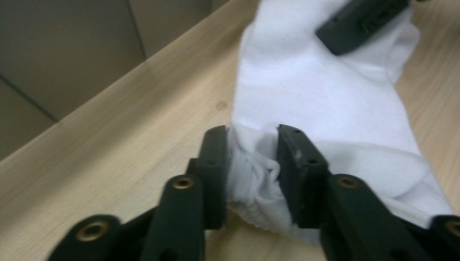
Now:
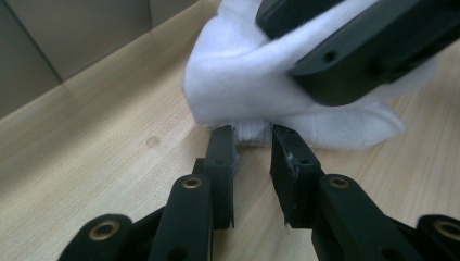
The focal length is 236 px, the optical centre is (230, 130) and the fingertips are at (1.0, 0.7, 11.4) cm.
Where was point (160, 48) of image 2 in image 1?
[218, 29]
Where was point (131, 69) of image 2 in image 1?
[197, 48]
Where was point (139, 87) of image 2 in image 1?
[205, 62]
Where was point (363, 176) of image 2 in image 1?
[413, 125]
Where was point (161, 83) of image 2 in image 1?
[222, 59]
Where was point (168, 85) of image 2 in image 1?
[229, 60]
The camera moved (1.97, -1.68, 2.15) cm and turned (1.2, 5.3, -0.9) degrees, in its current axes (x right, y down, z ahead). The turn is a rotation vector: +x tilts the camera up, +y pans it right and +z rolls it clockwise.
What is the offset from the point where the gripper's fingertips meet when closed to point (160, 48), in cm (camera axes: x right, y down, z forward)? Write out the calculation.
In image 1: (218, 29)
Lens distortion: small
Corrected for the turn = (218, 29) rotated by (-1.2, -5.3, 0.9) degrees = (198, 34)
Shift in x = 198 − 160 = 38 px
Pixels from centre = 198 − 230 = -32 px
Depth = (focal length × move right − pixels from centre × move ahead) ÷ shift = (236 × 1.97 − (-32) × 2.15) ÷ 38 = (464.92 − (-68.8)) ÷ 38 = 533.72 ÷ 38 = 14.0 cm
Right of the camera = (x − centre x) × depth ÷ focal length = (160 − 230) × 14.0 ÷ 236 = -4.2 cm
Down from the camera = (y − centre y) × depth ÷ focal length = (48 − 130) × 14.0 ÷ 236 = -4.9 cm
From the fingertips = (right, down, depth) − fingertips = (-4.2, -4.9, 14.0) − (1.0, 0.7, 11.4) = (-5.2, -5.6, 2.6) cm
Between the fingers? no
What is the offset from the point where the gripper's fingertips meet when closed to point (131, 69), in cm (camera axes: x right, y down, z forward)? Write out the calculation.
In image 1: (197, 48)
Lens distortion: small
Corrected for the turn = (197, 48) rotated by (-1.2, -5.3, 0.9) degrees = (176, 51)
Shift in x = 176 − 131 = 45 px
Pixels from centre = 176 − 230 = -54 px
Depth = (focal length × move right − pixels from centre × move ahead) ÷ shift = (236 × 1.97 − (-54) × 2.15) ÷ 45 = (464.92 − (-116.1)) ÷ 45 = 581.02 ÷ 45 = 12.9 cm
Right of the camera = (x − centre x) × depth ÷ focal length = (131 − 230) × 12.9 ÷ 236 = -5.4 cm
Down from the camera = (y − centre y) × depth ÷ focal length = (69 − 130) × 12.9 ÷ 236 = -3.3 cm
From the fingertips = (right, down, depth) − fingertips = (-5.4, -3.3, 12.9) − (1.0, 0.7, 11.4) = (-6.4, -4.0, 1.5) cm
Between the fingers? no
